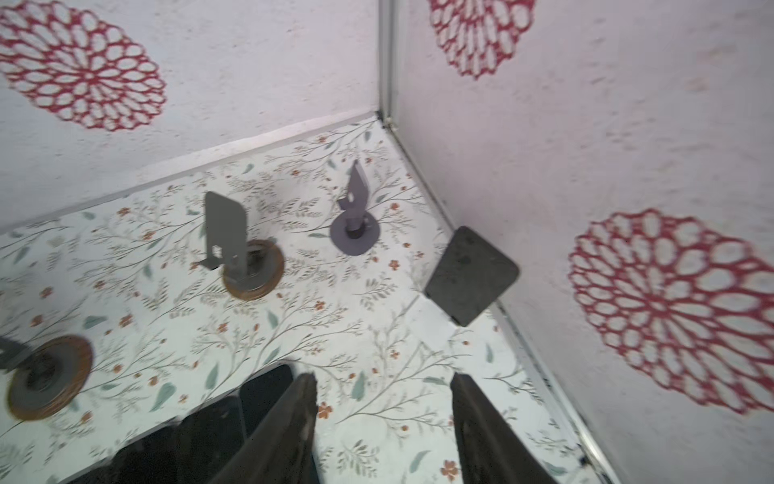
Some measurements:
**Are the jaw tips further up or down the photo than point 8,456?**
The jaw tips are further up in the photo.

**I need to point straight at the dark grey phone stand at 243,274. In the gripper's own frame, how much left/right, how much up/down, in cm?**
It's 18.3 cm to the left and 11.8 cm down in the gripper's frame.

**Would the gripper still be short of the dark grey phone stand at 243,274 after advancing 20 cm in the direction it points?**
yes

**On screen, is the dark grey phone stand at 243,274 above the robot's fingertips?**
Yes.

